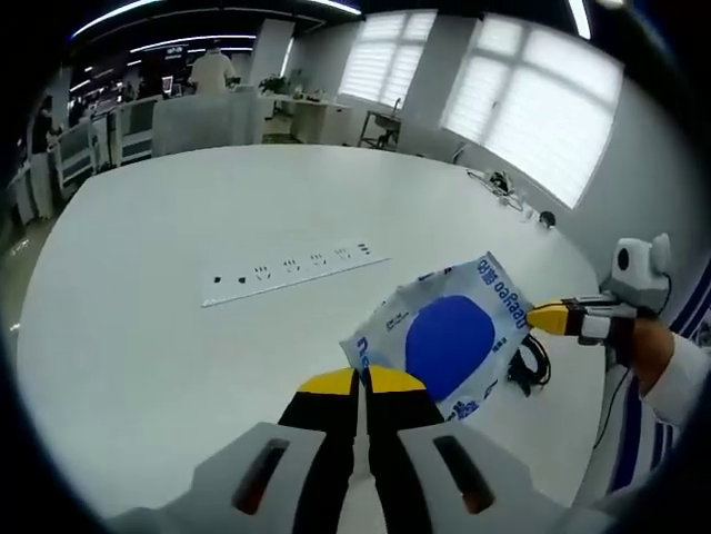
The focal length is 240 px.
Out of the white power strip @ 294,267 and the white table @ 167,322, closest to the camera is the white table.
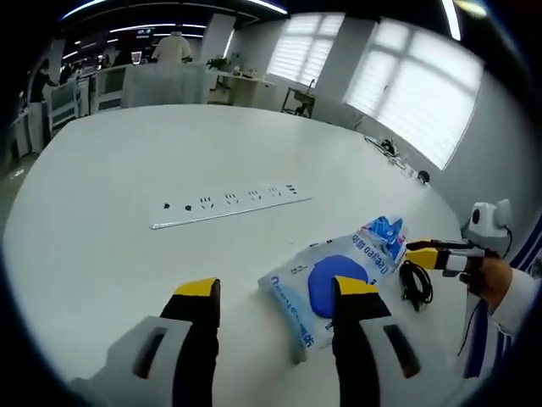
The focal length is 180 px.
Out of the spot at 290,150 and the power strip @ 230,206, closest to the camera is the power strip @ 230,206.
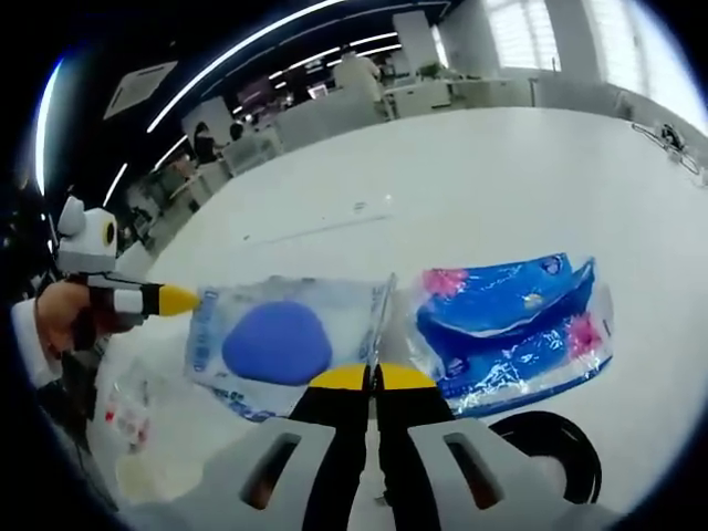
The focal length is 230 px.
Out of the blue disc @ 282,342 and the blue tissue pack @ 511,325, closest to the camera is the blue tissue pack.
